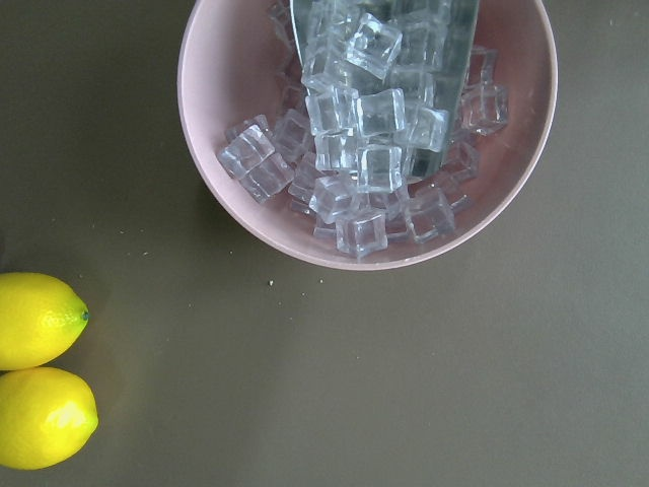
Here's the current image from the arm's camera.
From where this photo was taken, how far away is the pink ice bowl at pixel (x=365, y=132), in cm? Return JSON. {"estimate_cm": 25.7}
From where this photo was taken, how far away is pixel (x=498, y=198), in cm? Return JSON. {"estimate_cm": 25.0}
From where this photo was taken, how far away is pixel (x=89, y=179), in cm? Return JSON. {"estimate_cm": 36.0}
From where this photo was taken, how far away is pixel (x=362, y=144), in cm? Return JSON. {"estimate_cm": 25.9}
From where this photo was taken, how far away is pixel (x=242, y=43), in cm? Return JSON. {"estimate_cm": 29.3}
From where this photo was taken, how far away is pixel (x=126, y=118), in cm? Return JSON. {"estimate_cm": 35.8}
